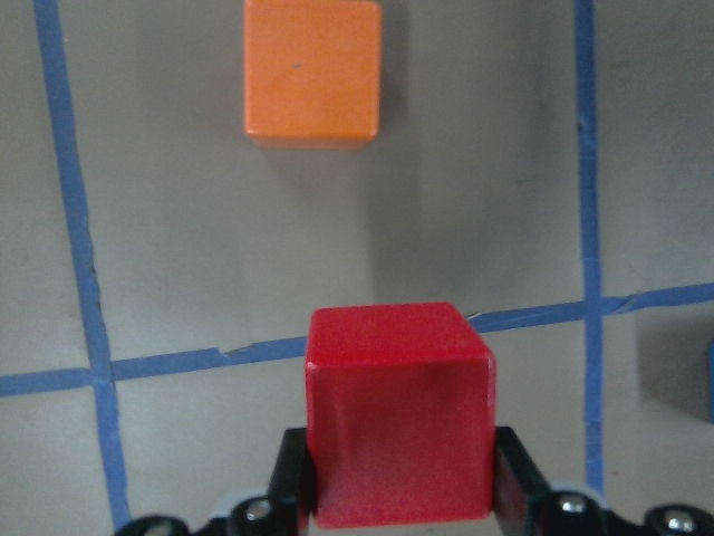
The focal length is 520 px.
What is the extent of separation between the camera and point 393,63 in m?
0.240

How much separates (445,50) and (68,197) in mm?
185

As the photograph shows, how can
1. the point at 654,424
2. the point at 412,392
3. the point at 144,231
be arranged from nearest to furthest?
the point at 412,392 < the point at 144,231 < the point at 654,424

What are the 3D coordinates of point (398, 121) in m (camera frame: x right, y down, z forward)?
(0.017, -0.068, 0.244)

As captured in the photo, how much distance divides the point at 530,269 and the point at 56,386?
0.237m

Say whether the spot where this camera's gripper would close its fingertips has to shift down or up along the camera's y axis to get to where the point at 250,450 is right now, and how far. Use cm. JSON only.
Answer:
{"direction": "down", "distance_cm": 3.3}

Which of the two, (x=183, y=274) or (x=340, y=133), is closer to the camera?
(x=340, y=133)

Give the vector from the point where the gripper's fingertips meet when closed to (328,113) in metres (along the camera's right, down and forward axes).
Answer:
(-0.024, -0.117, 0.033)

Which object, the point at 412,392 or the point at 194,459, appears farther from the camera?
the point at 194,459

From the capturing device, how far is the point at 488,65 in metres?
0.246

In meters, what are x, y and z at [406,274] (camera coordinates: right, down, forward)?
(0.021, 0.005, 0.255)

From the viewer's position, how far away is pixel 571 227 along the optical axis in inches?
10.30

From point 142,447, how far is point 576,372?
0.734 ft

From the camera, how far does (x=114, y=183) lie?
0.765 feet

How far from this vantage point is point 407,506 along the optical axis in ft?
0.448

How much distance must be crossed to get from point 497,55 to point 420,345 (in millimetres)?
171

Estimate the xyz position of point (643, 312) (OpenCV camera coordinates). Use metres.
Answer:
(0.148, 0.025, 0.272)

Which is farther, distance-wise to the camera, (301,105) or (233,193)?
(233,193)

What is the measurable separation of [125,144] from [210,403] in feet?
0.419

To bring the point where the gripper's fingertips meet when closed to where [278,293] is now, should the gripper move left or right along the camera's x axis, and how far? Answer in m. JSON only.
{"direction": "left", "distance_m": 0.052}

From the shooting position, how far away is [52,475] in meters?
0.248

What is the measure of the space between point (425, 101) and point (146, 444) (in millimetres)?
214

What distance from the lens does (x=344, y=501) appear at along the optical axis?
0.446 ft

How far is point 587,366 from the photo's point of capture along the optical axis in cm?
27.3

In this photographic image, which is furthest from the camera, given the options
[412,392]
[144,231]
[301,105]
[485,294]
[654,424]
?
[654,424]

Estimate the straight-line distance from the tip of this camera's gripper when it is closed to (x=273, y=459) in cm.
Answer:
12.1

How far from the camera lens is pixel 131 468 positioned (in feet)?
0.826
